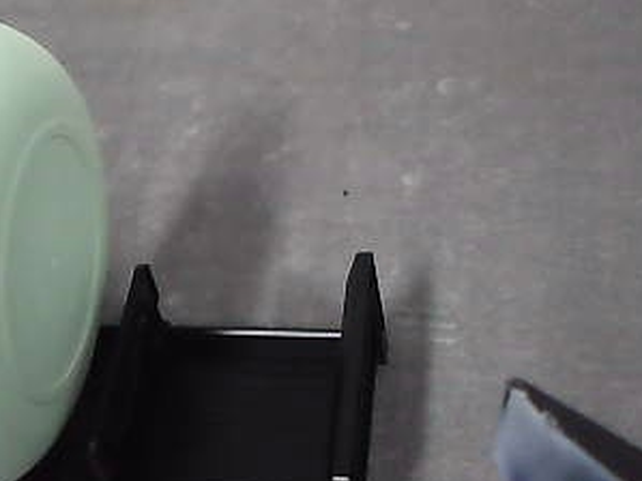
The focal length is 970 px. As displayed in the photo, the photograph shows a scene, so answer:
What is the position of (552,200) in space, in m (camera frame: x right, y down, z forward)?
(0.132, -0.023, 0.565)

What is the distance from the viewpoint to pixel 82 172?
0.431 meters

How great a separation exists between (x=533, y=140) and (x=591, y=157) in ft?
0.117

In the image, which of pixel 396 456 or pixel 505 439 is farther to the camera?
pixel 396 456

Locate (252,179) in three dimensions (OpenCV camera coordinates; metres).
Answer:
(-0.043, -0.039, 0.610)

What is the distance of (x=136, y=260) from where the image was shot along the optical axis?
1.899 ft

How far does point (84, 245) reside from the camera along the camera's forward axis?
0.437m

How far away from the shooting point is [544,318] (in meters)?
0.515

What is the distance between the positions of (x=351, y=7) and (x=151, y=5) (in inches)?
6.30

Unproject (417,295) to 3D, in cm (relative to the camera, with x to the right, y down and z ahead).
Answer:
(5.3, 3.0, 53.7)

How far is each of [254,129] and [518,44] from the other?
0.608 feet

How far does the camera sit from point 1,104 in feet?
1.165

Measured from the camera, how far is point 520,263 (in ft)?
1.776

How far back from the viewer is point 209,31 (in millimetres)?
714

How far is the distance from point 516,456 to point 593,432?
0.048ft

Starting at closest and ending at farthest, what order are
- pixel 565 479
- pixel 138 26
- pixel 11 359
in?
pixel 565 479 → pixel 11 359 → pixel 138 26

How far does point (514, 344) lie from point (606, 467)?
409mm

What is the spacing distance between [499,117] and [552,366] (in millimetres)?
183

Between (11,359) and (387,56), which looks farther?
(387,56)

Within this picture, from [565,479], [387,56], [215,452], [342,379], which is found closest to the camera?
[565,479]

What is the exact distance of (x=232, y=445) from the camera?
48.4 cm

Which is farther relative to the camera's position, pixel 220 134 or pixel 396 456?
pixel 220 134

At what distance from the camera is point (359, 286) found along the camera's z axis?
45.0 cm
